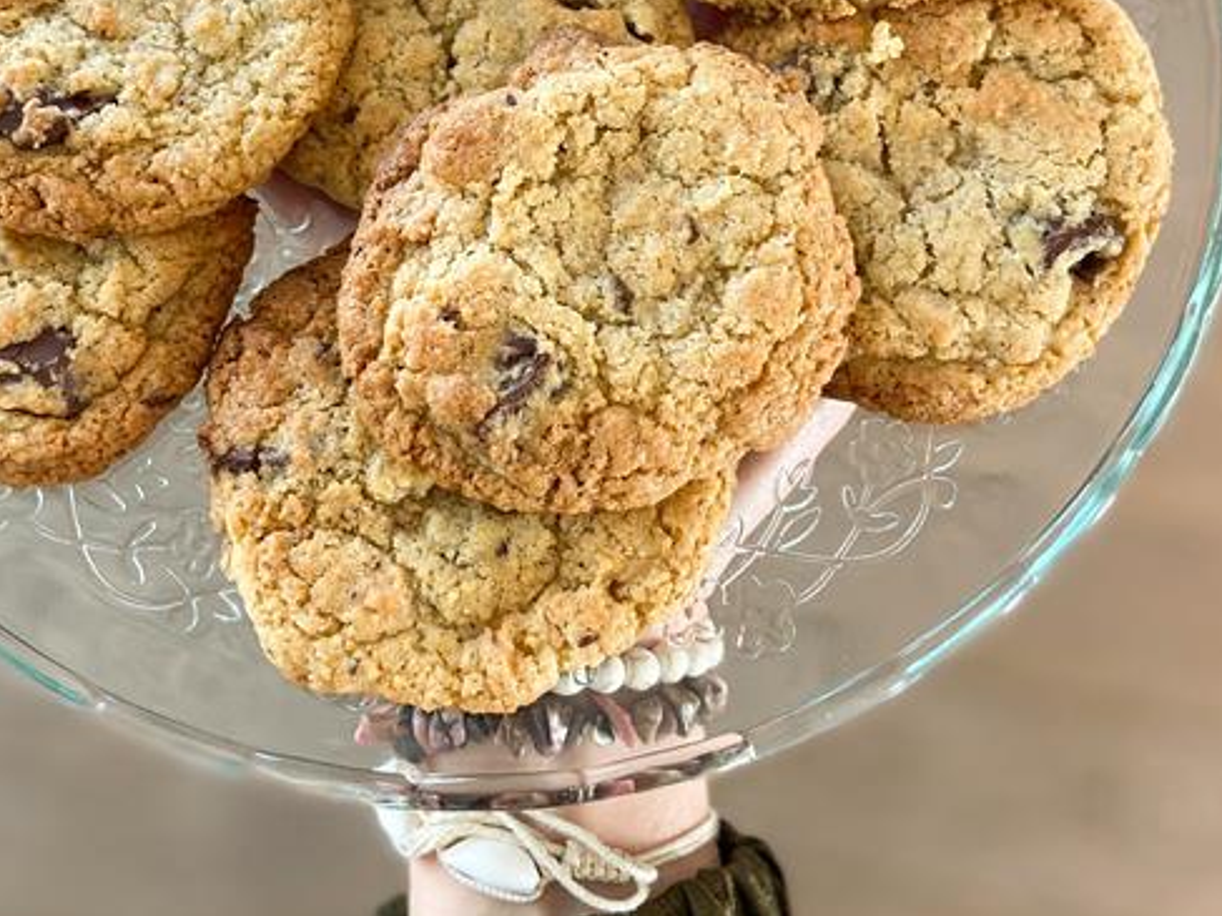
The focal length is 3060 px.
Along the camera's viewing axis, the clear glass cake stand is 24.3 inches out.
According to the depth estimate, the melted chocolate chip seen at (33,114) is 22.1 inches from the camera.
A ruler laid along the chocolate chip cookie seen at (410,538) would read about 3.5 inches.
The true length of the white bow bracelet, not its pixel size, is 2.6 inches.
